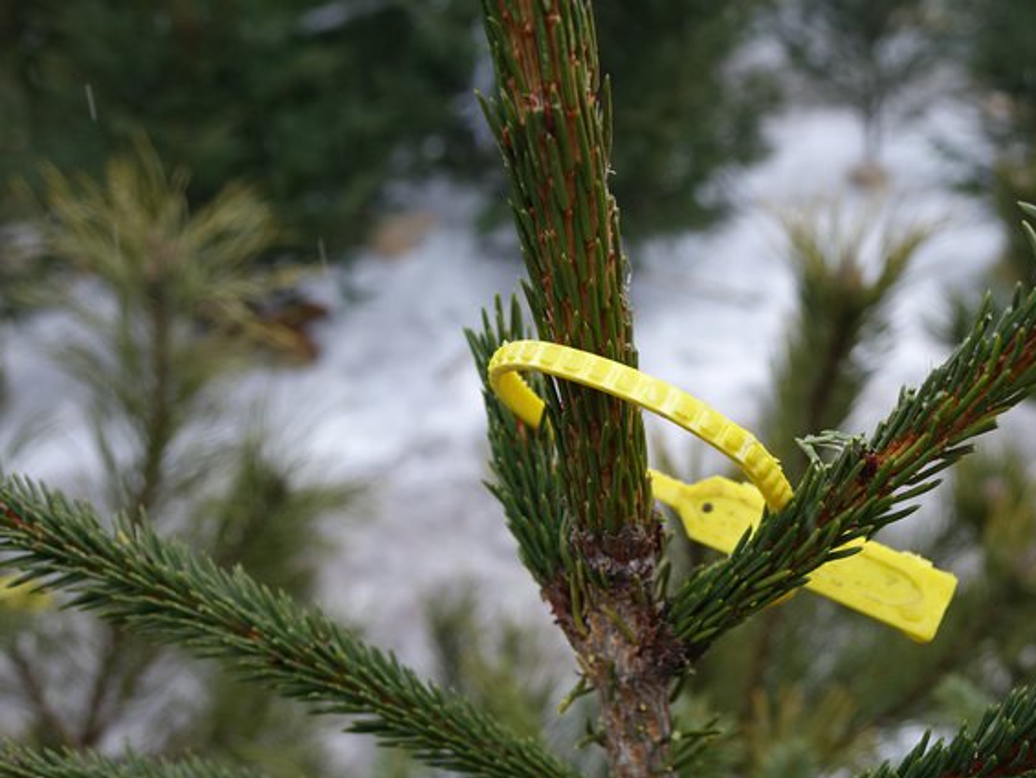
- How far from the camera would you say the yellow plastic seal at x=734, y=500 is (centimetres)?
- around 34.7 cm
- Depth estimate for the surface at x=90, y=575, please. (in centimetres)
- around 31.8 cm
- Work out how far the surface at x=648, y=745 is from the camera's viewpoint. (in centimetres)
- around 33.3 cm
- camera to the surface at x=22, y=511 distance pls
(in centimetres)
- around 31.5 cm
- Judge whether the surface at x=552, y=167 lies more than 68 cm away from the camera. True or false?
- false
